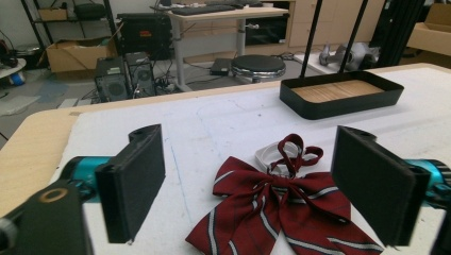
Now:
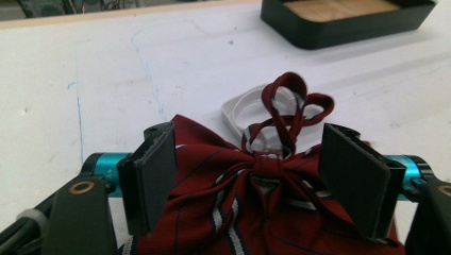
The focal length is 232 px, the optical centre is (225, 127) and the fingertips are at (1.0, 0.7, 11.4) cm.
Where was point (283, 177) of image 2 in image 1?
[289, 187]
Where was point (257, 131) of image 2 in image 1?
[275, 165]
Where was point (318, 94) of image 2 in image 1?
[314, 146]
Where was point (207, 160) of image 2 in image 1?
[248, 178]
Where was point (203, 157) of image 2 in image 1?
[245, 177]
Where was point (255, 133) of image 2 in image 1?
[274, 166]
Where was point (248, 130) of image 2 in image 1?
[270, 165]
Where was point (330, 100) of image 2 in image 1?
[320, 150]
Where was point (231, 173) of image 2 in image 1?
[261, 184]
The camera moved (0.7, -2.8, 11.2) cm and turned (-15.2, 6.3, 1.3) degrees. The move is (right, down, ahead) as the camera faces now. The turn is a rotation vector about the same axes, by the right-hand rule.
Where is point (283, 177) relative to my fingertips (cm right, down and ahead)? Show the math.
Same point in image 1: (289, 187)
Lens distortion: small
Without the rotation = (289, 187) rotated by (15.2, -6.3, -1.3) degrees = (261, 122)
Disparity in y = 122 - 177 = -55 px
Pixels from centre = 122 - 127 = -5 px
Depth = (focal length × move down - pixels from centre × move ahead) / disparity = (232 × (-2.8) - (-5) × 11.2) / (-55) = (-649.6 - (-56)) / (-55) = -593.6 / (-55) = 10.8 cm
Right of the camera = (x - centre x) × depth / focal length = (283 - 225) × 10.8 / 232 = 2.7 cm
Down from the camera = (y - centre y) × depth / focal length = (177 - 127) × 10.8 / 232 = 2.3 cm
From the fingertips = (right, down, depth) - fingertips = (2.7, 2.3, 10.8) - (1.0, 0.7, 11.4) = (1.7, 1.6, -0.6) cm
Would the fingertips close on that exact spot? maybe
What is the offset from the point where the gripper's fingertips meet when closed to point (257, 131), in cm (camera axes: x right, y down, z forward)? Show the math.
Same point in image 1: (275, 165)
Lens distortion: small
Without the rotation = (275, 165) rotated by (15.2, -6.3, -1.3) degrees = (249, 102)
Disparity in y = 102 - 131 = -29 px
Pixels from centre = 102 - 127 = -25 px
Depth = (focal length × move down - pixels from centre × move ahead) / disparity = (232 × (-2.8) - (-25) × 11.2) / (-29) = (-649.6 - (-280)) / (-29) = -369.6 / (-29) = 12.7 cm
Right of the camera = (x - centre x) × depth / focal length = (257 - 225) × 12.7 / 232 = 1.8 cm
Down from the camera = (y - centre y) × depth / focal length = (131 - 127) × 12.7 / 232 = 0.2 cm
From the fingertips = (right, down, depth) - fingertips = (1.8, 0.2, 12.7) - (1.0, 0.7, 11.4) = (0.8, -0.5, 1.3) cm
Would the fingertips close on that exact spot? no
